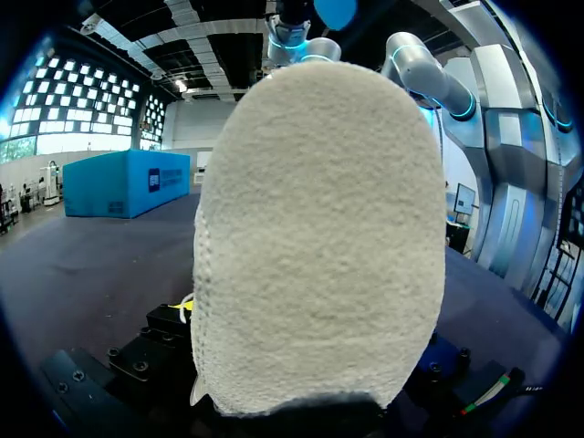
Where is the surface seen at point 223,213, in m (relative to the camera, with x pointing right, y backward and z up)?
(-0.016, -0.044, 0.003)

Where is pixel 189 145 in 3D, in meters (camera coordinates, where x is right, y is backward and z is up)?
(-3.644, -5.889, 2.821)

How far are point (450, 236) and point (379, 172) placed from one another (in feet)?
8.456

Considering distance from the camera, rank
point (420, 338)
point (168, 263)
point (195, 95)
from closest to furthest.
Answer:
point (420, 338) < point (168, 263) < point (195, 95)

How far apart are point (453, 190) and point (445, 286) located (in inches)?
124.84

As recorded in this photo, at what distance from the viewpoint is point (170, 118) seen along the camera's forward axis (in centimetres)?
532.6

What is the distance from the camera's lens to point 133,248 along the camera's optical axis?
0.189 m

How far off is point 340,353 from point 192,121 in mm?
7658

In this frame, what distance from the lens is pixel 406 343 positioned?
38 mm

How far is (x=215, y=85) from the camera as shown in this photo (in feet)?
16.071

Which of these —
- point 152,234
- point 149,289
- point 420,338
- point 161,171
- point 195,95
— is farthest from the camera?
point 195,95

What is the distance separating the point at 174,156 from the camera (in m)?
0.469

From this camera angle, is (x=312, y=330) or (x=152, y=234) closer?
(x=312, y=330)

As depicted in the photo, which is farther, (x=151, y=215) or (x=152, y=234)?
(x=151, y=215)

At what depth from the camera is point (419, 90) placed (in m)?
0.323

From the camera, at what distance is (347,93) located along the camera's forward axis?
0.038 meters

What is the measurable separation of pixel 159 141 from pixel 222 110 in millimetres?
2640

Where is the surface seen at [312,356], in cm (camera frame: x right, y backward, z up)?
(0.5, -3.7, -3.1)

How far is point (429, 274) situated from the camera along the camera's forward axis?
0.039m

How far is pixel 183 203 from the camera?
1.541 feet

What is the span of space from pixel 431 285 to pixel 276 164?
50 millimetres

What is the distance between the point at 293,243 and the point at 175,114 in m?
7.901

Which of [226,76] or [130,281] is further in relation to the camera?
[226,76]
